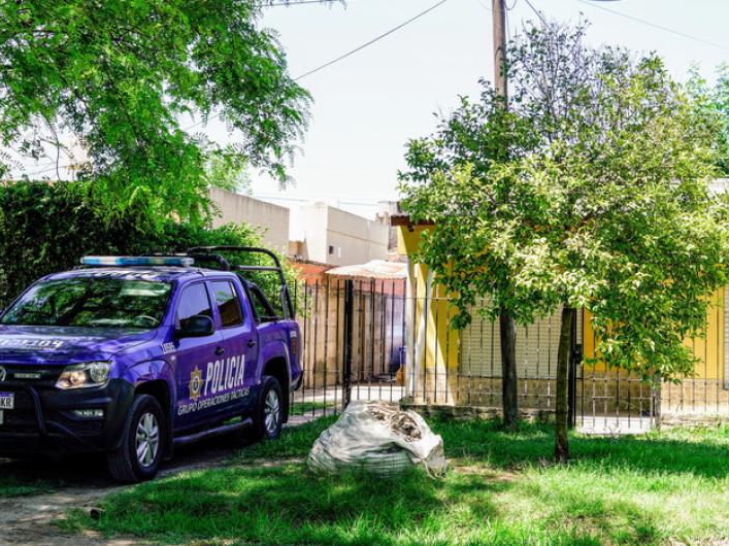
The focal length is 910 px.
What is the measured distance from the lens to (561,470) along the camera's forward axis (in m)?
8.37

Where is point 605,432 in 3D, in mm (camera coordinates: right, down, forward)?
(3133, 2069, 11920)

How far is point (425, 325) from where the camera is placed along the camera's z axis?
14763 millimetres

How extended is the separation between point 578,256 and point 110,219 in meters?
6.84

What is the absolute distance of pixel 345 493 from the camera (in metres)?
7.12

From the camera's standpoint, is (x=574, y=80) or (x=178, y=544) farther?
(x=574, y=80)

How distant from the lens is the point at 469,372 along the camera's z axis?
14.9m

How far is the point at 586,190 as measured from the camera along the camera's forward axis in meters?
8.07

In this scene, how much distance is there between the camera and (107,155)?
404 inches

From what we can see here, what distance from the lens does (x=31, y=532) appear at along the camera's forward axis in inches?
246

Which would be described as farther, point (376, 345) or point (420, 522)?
point (376, 345)

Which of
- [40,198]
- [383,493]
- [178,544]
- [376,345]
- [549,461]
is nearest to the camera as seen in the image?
[178,544]

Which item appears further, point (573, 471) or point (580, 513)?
point (573, 471)

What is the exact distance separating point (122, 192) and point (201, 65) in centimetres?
201

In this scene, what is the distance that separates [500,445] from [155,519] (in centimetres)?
471

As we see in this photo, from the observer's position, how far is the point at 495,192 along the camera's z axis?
816cm

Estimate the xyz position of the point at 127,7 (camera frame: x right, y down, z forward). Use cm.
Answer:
(-236, -264, 904)

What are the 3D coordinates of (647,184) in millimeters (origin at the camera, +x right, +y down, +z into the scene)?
(2458, -767, 7993)

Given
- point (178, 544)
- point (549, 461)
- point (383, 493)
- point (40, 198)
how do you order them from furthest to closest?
point (40, 198) > point (549, 461) > point (383, 493) > point (178, 544)

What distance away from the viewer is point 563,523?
21.4 ft

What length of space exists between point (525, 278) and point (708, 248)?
69.8 inches

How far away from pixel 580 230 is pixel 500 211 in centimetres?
71

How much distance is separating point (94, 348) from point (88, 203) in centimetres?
467
